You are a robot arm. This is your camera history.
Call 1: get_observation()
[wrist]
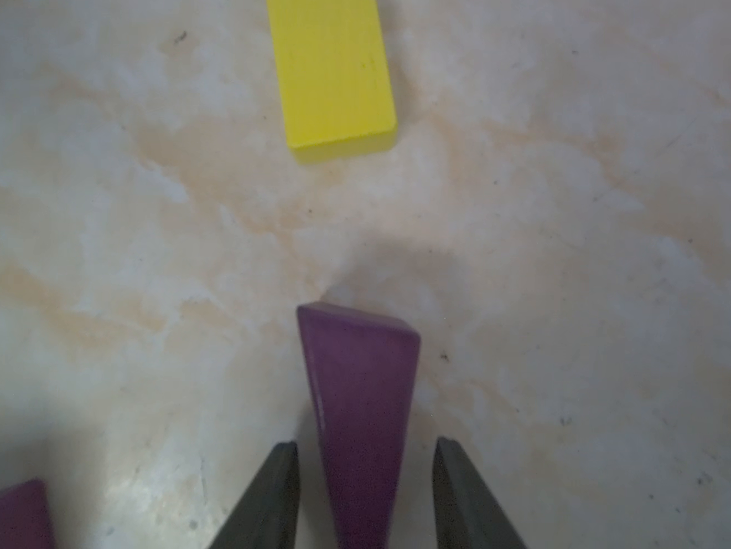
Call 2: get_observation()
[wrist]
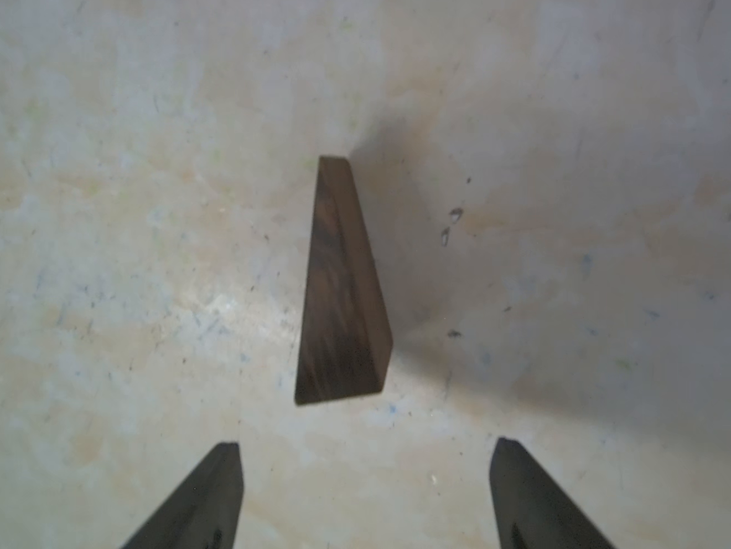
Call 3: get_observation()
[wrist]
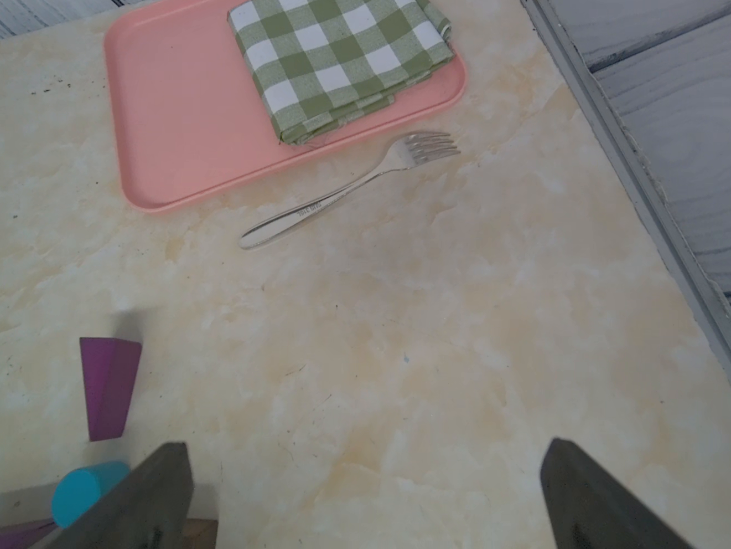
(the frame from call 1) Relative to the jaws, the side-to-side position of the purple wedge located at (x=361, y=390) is 2 millimeters left.
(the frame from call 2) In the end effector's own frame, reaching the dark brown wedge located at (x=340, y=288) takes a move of 8 millimeters left, 35 millimeters up and 17 millimeters forward.
